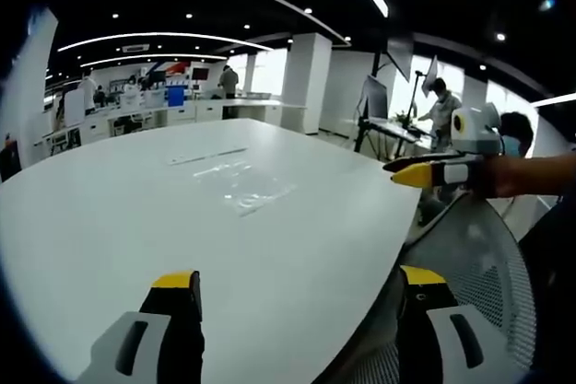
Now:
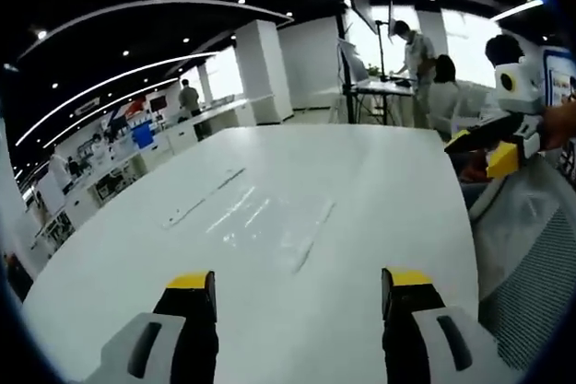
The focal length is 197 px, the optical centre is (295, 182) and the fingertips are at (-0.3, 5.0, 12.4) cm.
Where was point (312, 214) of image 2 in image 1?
[275, 189]
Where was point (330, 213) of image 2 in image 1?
[289, 194]
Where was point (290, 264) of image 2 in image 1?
[239, 211]
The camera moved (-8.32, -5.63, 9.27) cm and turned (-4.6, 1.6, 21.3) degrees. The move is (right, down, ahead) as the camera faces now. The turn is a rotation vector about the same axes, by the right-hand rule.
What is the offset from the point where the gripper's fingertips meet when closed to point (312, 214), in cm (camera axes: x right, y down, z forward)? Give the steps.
In image 1: (275, 189)
Lens distortion: small
With the camera's turn undone = (275, 189) rotated by (4.6, -1.6, -21.3) degrees = (271, 181)
Parallax in x = 271 − 312 = -41 px
Pixels from centre = 271 − 295 = -24 px
Depth = (focal length × move right − pixels from centre × move ahead) ÷ parallax = (197 × (-8.32) − (-24) × 9.27) ÷ (-41) = (-1639.04 − (-222.48)) ÷ (-41) = -1416.56 ÷ (-41) = 34.6 cm
Right of the camera = (x − centre x) × depth ÷ focal length = (312 − 295) × 34.6 ÷ 197 = 3.0 cm
Down from the camera = (y − centre y) × depth ÷ focal length = (214 − 182) × 34.6 ÷ 197 = 5.6 cm
Offset = (right, down, depth) − fingertips = (3.0, 5.6, 34.6) − (-0.3, 5.0, 12.4) = (3.3, 0.6, 22.2) cm
Between the fingers? no
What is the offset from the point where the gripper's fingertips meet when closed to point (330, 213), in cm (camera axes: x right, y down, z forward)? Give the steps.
In image 1: (289, 194)
Lens distortion: small
With the camera's turn undone = (289, 194) rotated by (4.6, -1.6, -21.3) degrees = (285, 181)
Parallax in x = 285 − 330 = -45 px
Pixels from centre = 285 − 295 = -10 px
Depth = (focal length × move right − pixels from centre × move ahead) ÷ parallax = (197 × (-8.32) − (-10) × 9.27) ÷ (-45) = (-1639.04 − (-92.7)) ÷ (-45) = -1546.34 ÷ (-45) = 34.4 cm
Right of the camera = (x − centre x) × depth ÷ focal length = (330 − 295) × 34.4 ÷ 197 = 6.1 cm
Down from the camera = (y − centre y) × depth ÷ focal length = (213 − 182) × 34.4 ÷ 197 = 5.4 cm
Offset = (right, down, depth) − fingertips = (6.1, 5.4, 34.4) − (-0.3, 5.0, 12.4) = (6.4, 0.4, 22.0) cm
Between the fingers? no
